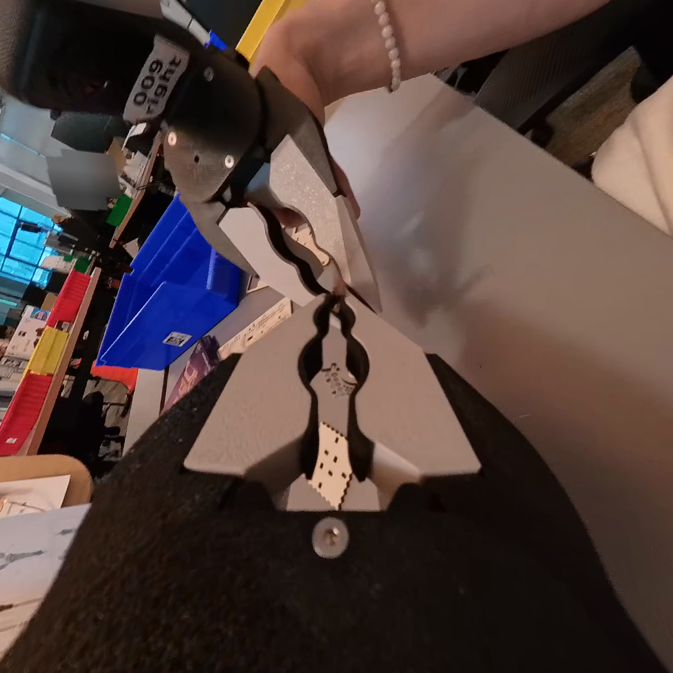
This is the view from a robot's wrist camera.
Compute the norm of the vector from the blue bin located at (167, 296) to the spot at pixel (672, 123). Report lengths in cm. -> 47.2
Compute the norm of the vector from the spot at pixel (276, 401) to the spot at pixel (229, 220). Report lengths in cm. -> 13.6
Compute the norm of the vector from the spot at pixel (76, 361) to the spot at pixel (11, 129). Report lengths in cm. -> 576.0
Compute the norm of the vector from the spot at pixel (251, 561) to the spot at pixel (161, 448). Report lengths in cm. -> 3.4
